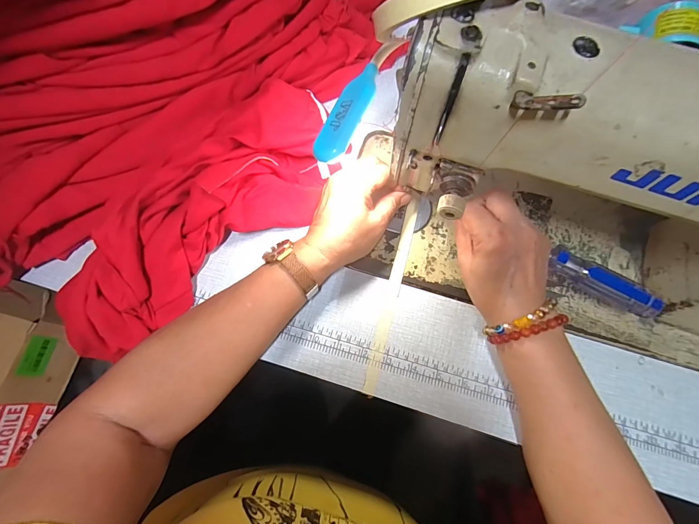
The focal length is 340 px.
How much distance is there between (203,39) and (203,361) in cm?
29.4

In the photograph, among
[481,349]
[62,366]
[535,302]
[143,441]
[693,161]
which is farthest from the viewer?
[62,366]

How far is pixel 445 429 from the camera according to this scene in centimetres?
49.3

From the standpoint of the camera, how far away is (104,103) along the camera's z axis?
321 millimetres

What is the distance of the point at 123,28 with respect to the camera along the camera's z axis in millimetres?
295

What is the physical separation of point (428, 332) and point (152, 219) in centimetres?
29.3

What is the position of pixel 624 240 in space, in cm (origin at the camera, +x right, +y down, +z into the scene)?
(30.3, -2.4, 37.7)

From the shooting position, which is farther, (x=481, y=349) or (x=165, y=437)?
(x=481, y=349)

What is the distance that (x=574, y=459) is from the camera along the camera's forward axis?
0.850ft

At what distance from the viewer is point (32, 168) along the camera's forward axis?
1.032ft

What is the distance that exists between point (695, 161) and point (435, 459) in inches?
17.89

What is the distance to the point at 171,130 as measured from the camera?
35.6 centimetres

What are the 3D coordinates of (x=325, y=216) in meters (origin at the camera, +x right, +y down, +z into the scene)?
(-0.023, -0.043, 0.327)

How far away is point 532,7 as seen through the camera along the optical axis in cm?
18.6

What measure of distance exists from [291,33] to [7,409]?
0.55 metres

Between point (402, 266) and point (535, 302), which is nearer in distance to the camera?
point (535, 302)

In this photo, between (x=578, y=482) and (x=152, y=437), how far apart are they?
32.4cm

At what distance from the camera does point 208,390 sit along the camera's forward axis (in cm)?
27.9

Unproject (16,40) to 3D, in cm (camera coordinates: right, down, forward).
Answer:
(-26.3, -17.4, 26.9)

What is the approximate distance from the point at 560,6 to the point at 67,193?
538 mm

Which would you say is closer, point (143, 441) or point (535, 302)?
point (143, 441)

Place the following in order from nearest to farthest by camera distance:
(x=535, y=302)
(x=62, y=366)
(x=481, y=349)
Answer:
(x=535, y=302) < (x=481, y=349) < (x=62, y=366)

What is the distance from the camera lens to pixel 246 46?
0.34 meters
